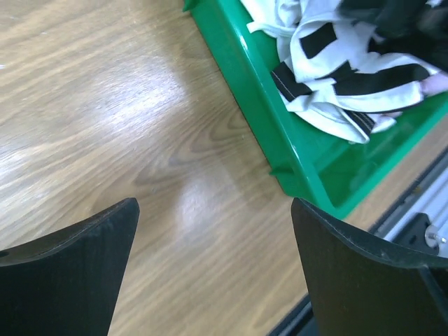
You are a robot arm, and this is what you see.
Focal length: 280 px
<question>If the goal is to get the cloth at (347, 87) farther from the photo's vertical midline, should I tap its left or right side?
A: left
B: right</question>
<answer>A</answer>
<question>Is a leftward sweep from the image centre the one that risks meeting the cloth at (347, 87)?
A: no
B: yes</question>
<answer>A</answer>
